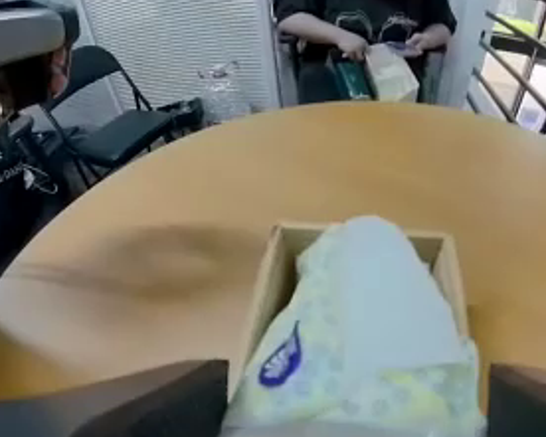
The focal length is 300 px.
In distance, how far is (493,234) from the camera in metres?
0.232

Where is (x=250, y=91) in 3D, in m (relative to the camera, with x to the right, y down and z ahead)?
(-0.136, -0.657, 1.521)

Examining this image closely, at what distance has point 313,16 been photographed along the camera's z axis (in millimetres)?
867

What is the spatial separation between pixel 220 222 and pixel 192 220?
0.032 meters

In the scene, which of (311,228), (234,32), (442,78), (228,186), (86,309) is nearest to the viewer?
(311,228)

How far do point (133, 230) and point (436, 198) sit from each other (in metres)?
0.325

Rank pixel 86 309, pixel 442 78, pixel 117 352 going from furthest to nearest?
1. pixel 442 78
2. pixel 86 309
3. pixel 117 352

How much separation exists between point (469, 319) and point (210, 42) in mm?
1578

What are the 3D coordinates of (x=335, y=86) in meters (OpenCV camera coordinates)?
(0.186, -0.431, 0.902)

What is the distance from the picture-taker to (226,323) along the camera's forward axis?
0.231 meters

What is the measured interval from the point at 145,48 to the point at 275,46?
0.678m

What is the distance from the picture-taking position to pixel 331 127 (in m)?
0.400

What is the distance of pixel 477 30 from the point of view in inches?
38.34

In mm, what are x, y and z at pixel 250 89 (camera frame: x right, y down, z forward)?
(-136, -664, 1513)

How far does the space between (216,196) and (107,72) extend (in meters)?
1.293

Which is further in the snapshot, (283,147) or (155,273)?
(283,147)

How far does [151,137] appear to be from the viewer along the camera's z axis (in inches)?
48.77

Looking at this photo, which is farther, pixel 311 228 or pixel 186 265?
pixel 186 265

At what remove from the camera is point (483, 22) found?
3.114ft

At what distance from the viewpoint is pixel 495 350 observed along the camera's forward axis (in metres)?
0.165

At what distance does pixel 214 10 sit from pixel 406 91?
3.358 feet

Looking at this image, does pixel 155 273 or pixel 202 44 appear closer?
pixel 155 273

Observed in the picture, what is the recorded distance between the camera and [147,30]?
1.374 meters
